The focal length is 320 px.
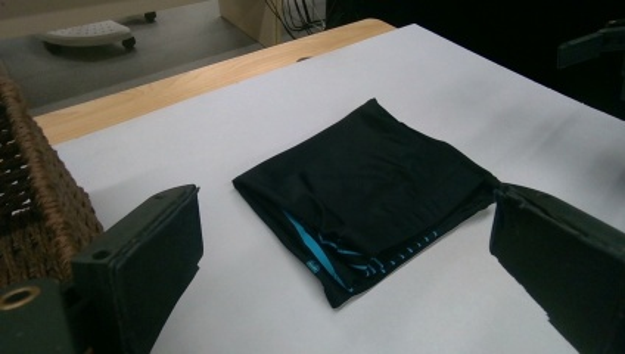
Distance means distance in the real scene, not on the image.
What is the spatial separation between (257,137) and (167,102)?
0.157 m

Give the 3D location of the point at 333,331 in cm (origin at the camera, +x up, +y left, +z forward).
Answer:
(-11.2, -1.5, 23.3)

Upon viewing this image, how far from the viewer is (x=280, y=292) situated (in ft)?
0.817

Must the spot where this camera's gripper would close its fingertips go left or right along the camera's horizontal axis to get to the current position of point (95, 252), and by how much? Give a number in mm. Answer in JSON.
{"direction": "left", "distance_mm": 51}

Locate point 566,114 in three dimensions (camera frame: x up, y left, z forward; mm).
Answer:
(90, -364, 454)

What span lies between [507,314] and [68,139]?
480 millimetres

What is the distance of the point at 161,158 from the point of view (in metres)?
0.336

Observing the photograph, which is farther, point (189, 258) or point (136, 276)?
point (189, 258)

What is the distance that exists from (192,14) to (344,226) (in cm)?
217.4

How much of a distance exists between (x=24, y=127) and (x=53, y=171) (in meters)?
0.029

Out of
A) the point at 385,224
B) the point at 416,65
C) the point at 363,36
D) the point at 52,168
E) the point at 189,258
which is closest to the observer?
the point at 189,258

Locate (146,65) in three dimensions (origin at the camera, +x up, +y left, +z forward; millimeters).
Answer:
(549, 816, 1562)

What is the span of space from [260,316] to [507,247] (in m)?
0.196

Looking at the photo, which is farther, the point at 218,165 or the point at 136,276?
the point at 218,165

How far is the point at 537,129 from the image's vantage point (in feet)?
1.396

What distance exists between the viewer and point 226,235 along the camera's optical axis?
0.919ft

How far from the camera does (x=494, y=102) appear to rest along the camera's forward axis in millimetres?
462

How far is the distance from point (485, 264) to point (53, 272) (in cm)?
34.9

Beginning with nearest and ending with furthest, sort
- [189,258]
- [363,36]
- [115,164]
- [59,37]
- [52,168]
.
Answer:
1. [189,258]
2. [52,168]
3. [115,164]
4. [363,36]
5. [59,37]

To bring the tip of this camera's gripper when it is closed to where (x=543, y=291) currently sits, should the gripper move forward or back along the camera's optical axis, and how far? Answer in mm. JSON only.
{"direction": "back", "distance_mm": 39}

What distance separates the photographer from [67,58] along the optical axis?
1.544 m

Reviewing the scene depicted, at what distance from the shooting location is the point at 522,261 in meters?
0.079

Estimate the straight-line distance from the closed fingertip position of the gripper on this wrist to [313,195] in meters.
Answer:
0.167

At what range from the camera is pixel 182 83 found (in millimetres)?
467

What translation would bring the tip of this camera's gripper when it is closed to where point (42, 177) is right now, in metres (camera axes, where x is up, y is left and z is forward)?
(0.007, 0.150, 0.051)

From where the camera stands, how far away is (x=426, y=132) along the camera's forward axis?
1.319ft

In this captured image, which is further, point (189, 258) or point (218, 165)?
point (218, 165)
